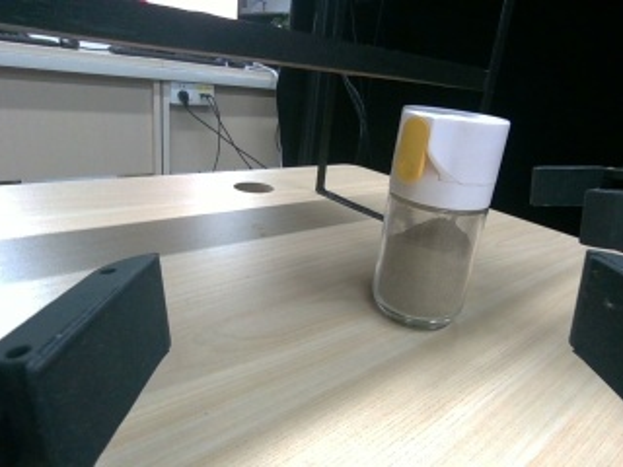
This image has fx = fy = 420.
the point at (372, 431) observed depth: 0.6 ft
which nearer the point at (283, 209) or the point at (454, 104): the point at (283, 209)
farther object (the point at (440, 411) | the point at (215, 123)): the point at (215, 123)
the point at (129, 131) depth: 5.2 ft
